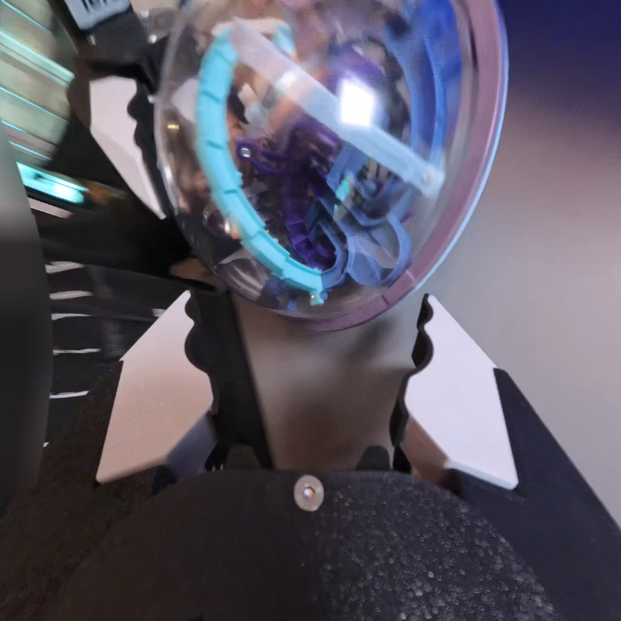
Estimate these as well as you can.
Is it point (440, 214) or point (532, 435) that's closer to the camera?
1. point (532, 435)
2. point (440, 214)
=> 1.
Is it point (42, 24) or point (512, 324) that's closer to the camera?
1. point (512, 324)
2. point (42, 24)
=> 1.
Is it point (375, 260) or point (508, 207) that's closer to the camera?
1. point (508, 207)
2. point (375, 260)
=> 2.
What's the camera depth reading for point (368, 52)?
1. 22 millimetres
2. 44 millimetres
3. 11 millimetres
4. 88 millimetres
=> 4.
